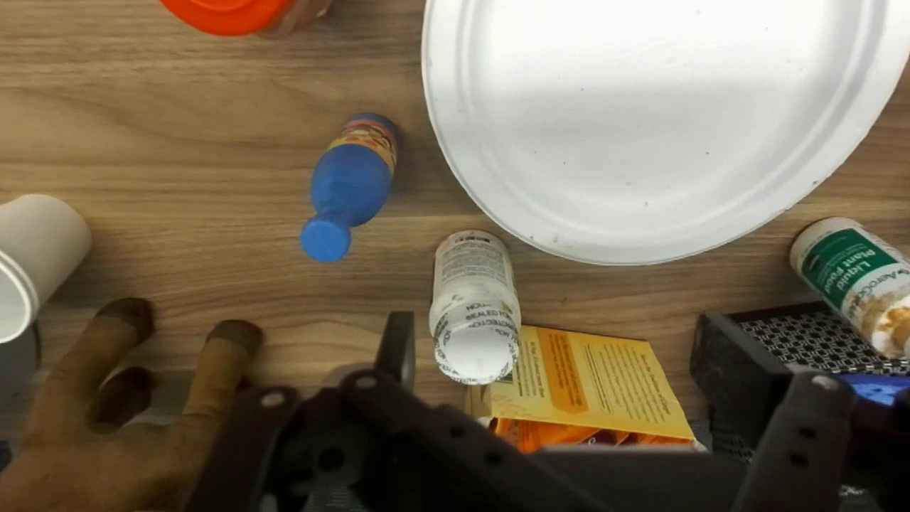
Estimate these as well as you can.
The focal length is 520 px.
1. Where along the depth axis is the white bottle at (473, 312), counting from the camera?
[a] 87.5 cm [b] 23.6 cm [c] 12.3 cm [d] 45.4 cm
[b]
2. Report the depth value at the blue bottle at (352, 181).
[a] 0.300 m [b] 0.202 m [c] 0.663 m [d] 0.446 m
[b]
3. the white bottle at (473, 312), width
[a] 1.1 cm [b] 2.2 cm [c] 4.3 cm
[c]
